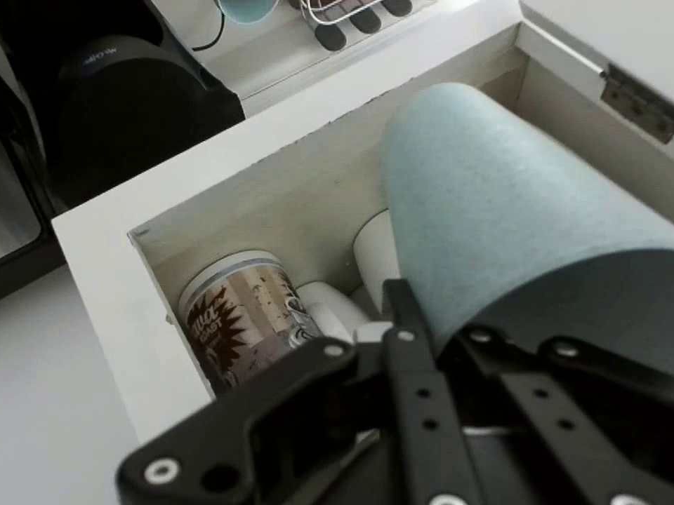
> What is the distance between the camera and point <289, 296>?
38.1 centimetres
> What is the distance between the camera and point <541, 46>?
37.1 centimetres
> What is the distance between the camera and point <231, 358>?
35.2 centimetres
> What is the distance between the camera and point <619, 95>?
33.4 centimetres
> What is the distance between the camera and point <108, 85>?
46.3 centimetres
